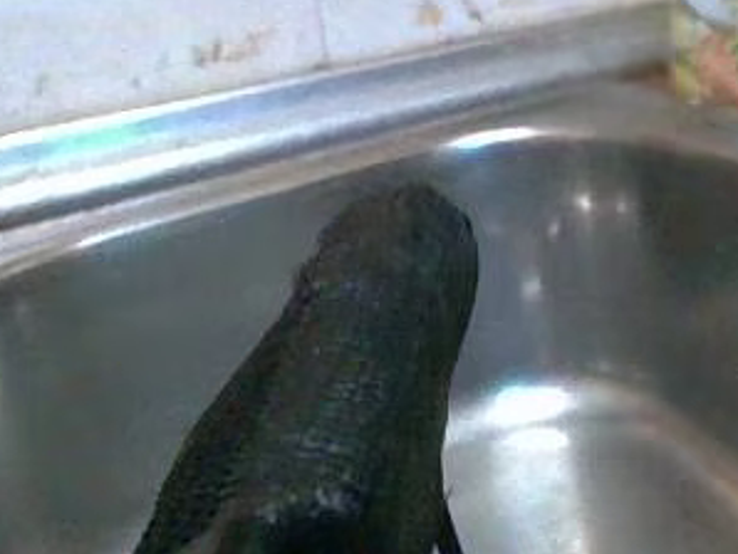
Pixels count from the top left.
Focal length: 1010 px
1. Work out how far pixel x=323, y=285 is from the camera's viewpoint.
Around 8.0 centimeters
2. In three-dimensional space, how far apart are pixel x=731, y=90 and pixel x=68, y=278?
Around 31.5 centimeters
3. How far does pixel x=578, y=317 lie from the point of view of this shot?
Around 49.2 centimeters
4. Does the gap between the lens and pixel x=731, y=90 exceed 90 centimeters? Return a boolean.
False
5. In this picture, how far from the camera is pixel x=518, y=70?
Around 52.9 centimeters
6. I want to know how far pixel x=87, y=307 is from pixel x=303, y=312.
Around 36.9 centimeters
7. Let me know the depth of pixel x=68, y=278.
Around 42.6 centimeters
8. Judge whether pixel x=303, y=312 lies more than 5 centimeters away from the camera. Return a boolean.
True
